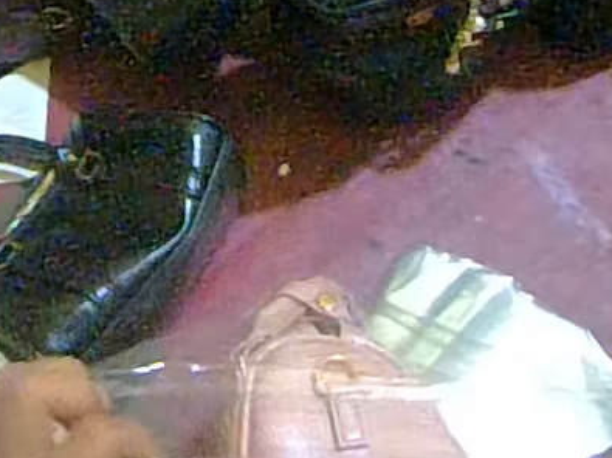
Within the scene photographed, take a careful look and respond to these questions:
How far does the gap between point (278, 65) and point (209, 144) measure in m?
0.139

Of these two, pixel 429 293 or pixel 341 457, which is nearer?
pixel 341 457

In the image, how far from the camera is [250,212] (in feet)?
2.475

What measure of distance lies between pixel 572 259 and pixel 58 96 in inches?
18.38

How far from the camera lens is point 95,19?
2.464ft

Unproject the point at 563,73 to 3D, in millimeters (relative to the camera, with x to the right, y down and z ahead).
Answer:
(232, -140, 821)

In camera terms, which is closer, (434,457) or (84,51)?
(434,457)

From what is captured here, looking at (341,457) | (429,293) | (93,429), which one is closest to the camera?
(93,429)

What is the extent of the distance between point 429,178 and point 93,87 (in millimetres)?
299

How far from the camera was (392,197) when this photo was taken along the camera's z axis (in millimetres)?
768

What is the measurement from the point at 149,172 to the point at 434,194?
24.4cm

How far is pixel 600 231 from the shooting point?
77.1 centimetres

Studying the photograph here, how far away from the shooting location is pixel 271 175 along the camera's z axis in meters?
0.766

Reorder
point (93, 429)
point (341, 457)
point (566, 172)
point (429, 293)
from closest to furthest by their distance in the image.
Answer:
point (93, 429) < point (341, 457) < point (429, 293) < point (566, 172)

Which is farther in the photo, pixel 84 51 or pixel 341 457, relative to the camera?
pixel 84 51

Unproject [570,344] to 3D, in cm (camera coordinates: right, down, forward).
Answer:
(20.8, 9.1, 69.8)

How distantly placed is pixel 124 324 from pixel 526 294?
0.318 m

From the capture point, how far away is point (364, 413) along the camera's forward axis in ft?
1.398

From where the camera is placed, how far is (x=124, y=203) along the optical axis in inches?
28.54

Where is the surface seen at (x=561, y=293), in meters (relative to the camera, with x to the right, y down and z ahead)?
(0.213, 0.054, 0.745)

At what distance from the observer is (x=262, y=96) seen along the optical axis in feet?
2.499

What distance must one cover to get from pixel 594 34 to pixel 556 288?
0.771 ft

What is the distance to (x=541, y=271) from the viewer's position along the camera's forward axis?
75.5 centimetres
